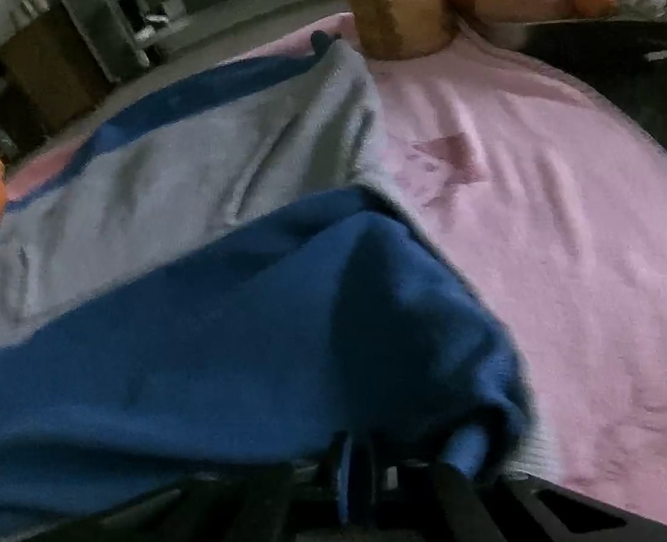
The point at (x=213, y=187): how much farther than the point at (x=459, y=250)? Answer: 93 millimetres.
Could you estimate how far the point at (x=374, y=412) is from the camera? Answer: 156 millimetres.
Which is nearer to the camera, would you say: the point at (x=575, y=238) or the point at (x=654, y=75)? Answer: The point at (x=575, y=238).
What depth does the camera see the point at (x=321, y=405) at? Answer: 165 millimetres.
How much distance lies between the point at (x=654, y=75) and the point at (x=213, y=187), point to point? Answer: 356 millimetres.
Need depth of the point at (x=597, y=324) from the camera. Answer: 159 millimetres.
